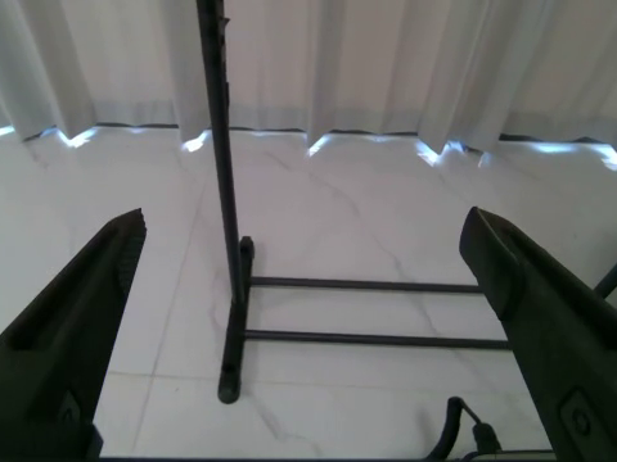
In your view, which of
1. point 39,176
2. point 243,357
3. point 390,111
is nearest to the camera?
point 243,357

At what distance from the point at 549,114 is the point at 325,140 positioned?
0.697m

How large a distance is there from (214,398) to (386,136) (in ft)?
3.351

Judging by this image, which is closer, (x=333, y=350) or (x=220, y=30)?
(x=220, y=30)

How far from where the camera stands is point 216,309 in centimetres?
89.1

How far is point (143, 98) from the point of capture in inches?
51.43

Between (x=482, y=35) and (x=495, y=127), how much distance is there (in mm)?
281

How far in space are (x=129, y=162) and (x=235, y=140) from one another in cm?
34.6

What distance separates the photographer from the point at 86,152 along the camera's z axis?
127.7 centimetres

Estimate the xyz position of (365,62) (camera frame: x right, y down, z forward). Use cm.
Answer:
(16.8, -50.5, 126.0)

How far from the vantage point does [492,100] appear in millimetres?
1268

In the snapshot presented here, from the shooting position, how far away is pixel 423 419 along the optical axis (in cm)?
76.6

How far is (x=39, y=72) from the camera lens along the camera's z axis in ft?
3.828

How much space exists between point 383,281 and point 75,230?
2.580 ft

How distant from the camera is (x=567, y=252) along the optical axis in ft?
3.601

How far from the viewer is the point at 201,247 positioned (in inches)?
40.28

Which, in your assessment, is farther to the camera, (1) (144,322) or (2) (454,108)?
(2) (454,108)

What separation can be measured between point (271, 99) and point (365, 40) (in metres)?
0.328

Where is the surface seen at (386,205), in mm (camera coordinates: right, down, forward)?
(214, -70, 1187)

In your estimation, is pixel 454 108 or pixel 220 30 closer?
pixel 220 30

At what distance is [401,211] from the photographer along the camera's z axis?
46.20 inches

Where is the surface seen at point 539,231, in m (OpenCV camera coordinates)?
(0.603, 0.002, 1.147)

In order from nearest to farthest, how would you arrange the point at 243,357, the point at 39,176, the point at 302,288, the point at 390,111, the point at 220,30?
the point at 220,30
the point at 243,357
the point at 302,288
the point at 39,176
the point at 390,111
